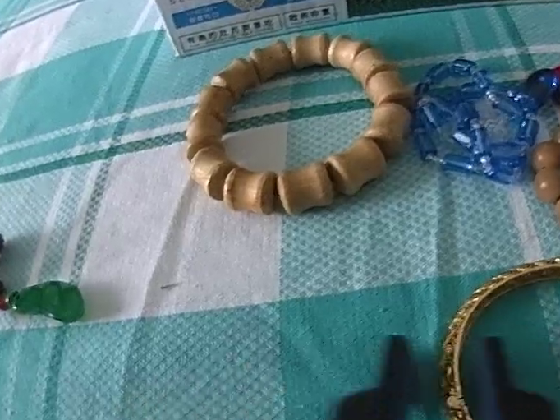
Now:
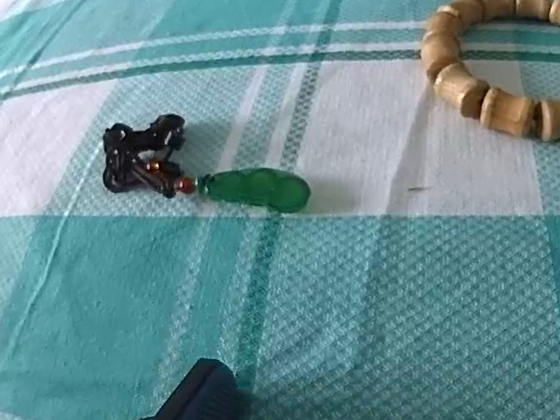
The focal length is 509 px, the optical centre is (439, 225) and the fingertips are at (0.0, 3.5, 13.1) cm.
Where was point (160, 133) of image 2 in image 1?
out of view
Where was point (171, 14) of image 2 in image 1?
[12, 117]
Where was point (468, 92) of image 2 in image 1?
[212, 177]
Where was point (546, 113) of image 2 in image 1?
[281, 189]
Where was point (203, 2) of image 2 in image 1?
[37, 100]
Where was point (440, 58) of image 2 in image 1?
[195, 142]
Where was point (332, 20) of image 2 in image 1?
[131, 107]
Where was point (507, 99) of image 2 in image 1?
[245, 179]
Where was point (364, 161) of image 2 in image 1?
[131, 262]
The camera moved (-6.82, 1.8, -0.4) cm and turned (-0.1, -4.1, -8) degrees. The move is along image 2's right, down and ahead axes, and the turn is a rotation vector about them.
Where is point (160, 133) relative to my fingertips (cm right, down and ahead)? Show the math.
Match in image 1: out of view, so can't triangulate
Depth by eye ≈ 14.9 cm
Right of the camera ≈ -9.3 cm
Down from the camera ≈ -3.1 cm
Offset = (right, down, depth) - fingertips = (-9.3, -3.1, 14.9) - (0.0, 3.5, 13.1) = (-9.3, -6.6, 1.8) cm
Between the fingers? no
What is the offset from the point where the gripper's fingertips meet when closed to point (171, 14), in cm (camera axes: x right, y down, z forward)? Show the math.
Match in image 1: (12, 117)
Lens distortion: too large to triangulate
Depth by eye ≈ 21.3 cm
Right of the camera ≈ -13.4 cm
Down from the camera ≈ -10.5 cm
Offset = (right, down, depth) - fingertips = (-13.4, -10.5, 21.3) - (0.0, 3.5, 13.1) = (-13.4, -14.0, 8.2) cm
Between the fingers? no
